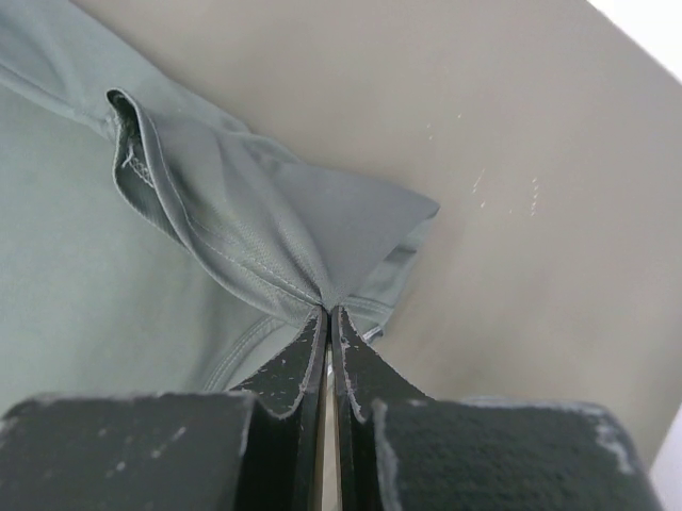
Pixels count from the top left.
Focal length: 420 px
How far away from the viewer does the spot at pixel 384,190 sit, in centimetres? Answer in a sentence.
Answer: The depth is 28.1 centimeters.
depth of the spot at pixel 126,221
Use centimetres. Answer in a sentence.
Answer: That's 25.9 centimeters.
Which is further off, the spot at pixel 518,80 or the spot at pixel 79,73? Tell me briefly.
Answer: The spot at pixel 518,80, by depth.
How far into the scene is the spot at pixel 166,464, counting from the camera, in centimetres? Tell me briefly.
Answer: Roughly 3.0 centimeters from the viewpoint.
